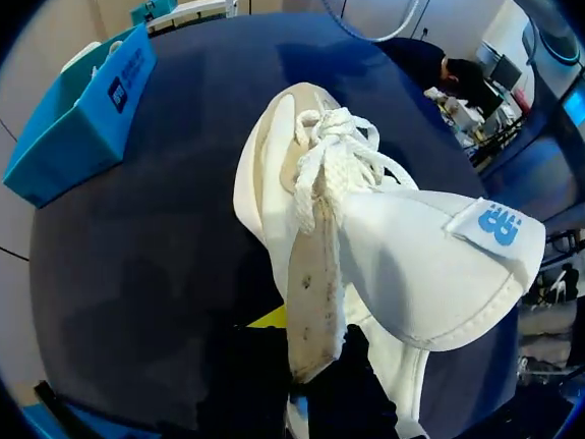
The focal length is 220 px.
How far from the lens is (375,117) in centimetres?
32.9

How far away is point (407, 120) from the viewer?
33.9 centimetres

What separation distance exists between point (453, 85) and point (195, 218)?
113.4 cm

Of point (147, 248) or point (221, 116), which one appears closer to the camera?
point (147, 248)

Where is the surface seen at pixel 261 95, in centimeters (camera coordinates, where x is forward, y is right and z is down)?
(32.5, -5.4, -21.4)

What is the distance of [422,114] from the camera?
0.35 metres

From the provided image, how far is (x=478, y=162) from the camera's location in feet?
2.88

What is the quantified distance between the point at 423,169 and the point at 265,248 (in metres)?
0.28

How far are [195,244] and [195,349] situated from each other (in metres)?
0.12

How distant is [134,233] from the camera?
0.742 feet

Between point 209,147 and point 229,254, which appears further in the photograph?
point 209,147

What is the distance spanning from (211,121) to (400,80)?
44.2 cm

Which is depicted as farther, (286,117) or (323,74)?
(323,74)

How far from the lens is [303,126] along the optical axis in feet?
0.40

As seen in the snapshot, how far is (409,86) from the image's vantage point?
39.4cm

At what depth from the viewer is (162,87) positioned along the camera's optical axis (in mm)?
329

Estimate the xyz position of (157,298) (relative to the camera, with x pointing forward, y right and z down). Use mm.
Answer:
(203, -159, 92)
